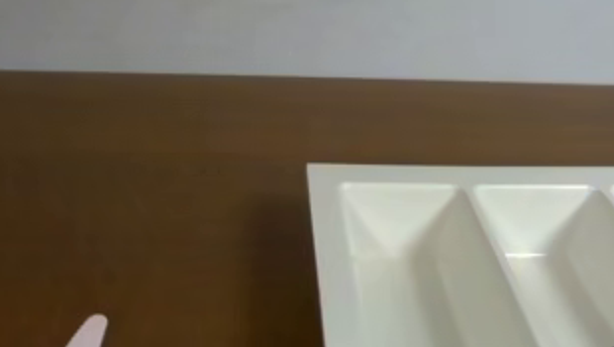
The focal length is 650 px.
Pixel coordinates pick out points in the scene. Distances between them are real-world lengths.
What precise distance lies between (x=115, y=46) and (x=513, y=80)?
1.258ft

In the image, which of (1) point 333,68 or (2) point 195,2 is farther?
(1) point 333,68

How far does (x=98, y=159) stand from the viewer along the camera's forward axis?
0.465 m

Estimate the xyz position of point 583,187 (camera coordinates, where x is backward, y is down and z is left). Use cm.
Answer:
(-38.2, 0.8, -16.4)

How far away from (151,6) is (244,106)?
129mm

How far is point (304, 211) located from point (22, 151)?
216 millimetres

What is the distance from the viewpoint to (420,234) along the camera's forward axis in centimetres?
38.7

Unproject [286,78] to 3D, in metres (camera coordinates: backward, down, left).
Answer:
(-0.605, -0.090, 0.020)

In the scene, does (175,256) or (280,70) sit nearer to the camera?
(175,256)

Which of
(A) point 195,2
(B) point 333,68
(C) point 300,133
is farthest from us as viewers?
(B) point 333,68

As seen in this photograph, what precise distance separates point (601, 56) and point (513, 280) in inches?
15.71

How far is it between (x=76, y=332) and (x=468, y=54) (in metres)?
0.442

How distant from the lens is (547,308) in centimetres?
36.0

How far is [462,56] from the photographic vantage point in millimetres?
615

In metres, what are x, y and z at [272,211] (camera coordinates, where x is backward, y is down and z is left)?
(-0.423, 0.024, 0.023)

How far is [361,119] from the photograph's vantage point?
0.539 meters

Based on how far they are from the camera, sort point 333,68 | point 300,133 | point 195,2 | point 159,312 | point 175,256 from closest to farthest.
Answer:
point 159,312 → point 175,256 → point 300,133 → point 195,2 → point 333,68

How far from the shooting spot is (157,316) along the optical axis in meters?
0.337

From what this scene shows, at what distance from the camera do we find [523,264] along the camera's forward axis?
0.389 metres

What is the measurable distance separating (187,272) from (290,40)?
298 mm

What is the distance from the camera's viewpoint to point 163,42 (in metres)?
0.593

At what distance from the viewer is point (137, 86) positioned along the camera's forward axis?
57.6cm

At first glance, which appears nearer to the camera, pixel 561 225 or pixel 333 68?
pixel 561 225
